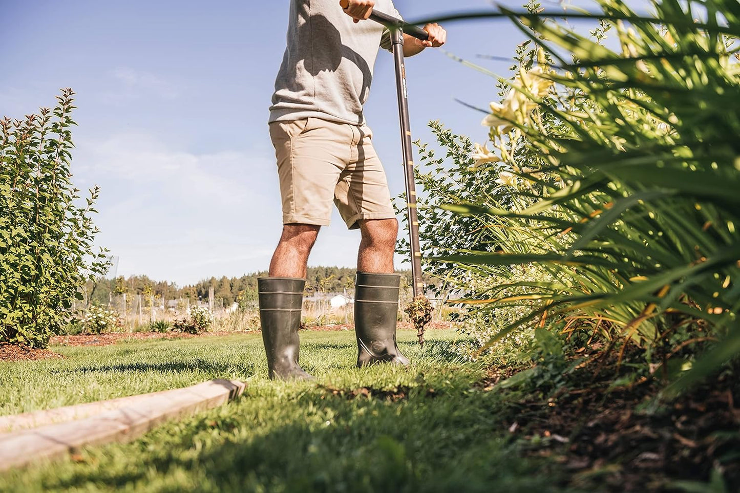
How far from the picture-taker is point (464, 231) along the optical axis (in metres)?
4.30

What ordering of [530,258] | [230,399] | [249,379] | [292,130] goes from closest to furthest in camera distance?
[530,258], [230,399], [249,379], [292,130]

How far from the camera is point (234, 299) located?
3334cm

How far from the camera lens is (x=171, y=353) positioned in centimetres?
508

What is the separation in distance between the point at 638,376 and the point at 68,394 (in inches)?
80.4

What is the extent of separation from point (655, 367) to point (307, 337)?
7.60 m

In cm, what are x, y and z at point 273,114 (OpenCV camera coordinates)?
(-50, -68, 270)

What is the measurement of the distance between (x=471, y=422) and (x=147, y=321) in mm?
13728

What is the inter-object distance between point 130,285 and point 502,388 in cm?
3337

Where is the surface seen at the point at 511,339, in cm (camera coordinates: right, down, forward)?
(59, 39, 220)

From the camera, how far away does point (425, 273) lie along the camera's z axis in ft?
14.3

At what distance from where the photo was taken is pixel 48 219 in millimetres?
6086

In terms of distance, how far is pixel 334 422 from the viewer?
131 centimetres

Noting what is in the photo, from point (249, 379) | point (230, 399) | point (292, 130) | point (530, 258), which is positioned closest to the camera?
point (530, 258)

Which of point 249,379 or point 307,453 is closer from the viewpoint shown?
point 307,453

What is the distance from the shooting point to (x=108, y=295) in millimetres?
24625

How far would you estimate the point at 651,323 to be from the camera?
1.43m

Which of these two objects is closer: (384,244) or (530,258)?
(530,258)

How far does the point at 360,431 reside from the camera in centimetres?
123

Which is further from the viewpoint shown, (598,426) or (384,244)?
(384,244)

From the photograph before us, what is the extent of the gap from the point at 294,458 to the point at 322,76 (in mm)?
2132

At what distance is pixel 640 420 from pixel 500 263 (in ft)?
1.39

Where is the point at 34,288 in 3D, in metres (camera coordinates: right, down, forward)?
(-3.79, 0.48, 5.95)
